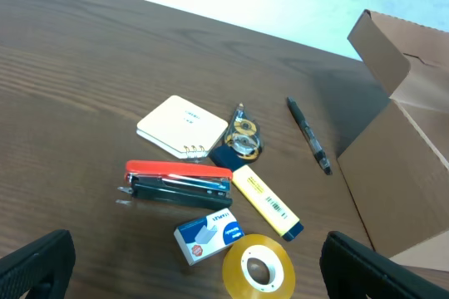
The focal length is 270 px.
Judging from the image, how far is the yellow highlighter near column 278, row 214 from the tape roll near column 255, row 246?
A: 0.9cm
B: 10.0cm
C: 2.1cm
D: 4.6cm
D
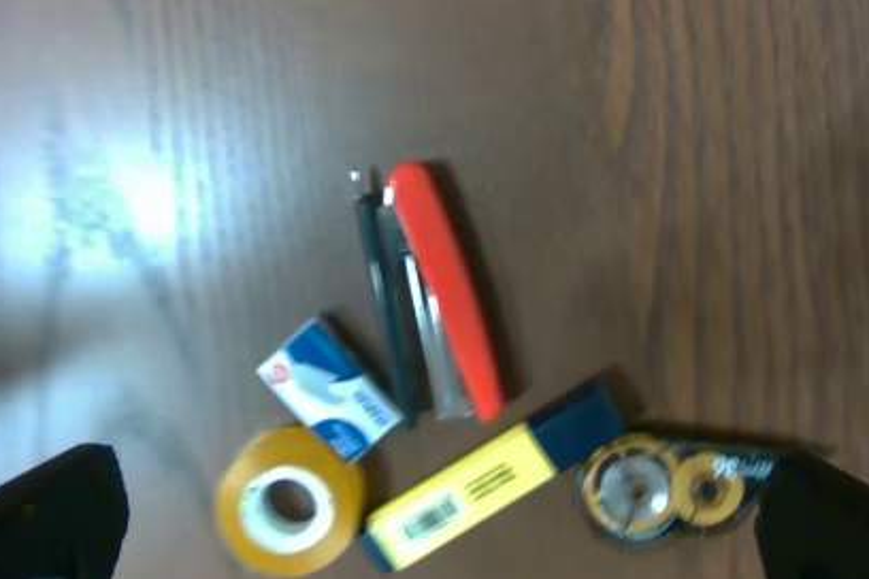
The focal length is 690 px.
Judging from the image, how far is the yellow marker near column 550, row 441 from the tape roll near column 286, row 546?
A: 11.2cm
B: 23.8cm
A
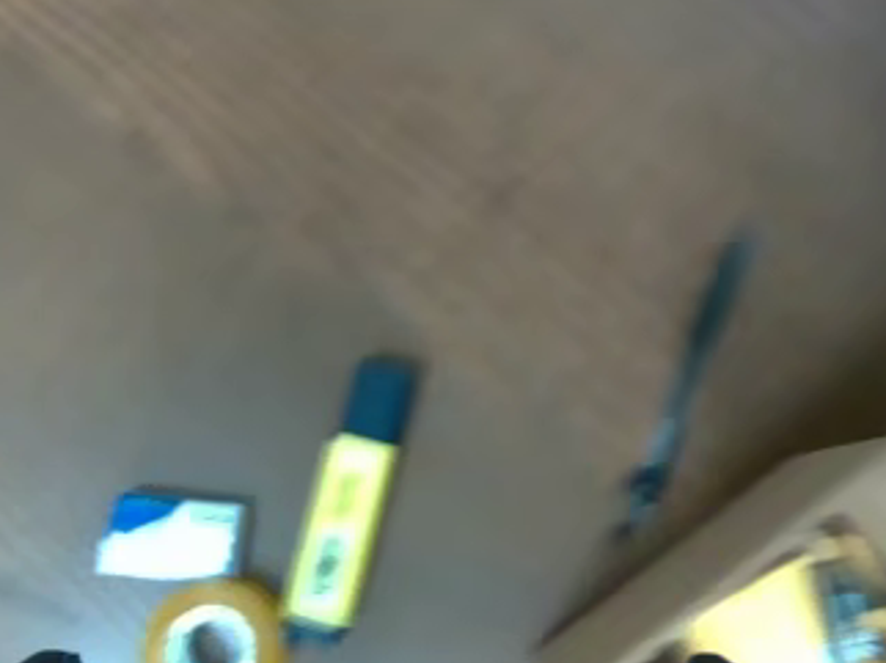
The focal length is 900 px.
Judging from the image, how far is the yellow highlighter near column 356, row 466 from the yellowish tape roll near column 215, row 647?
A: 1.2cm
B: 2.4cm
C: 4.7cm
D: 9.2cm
D
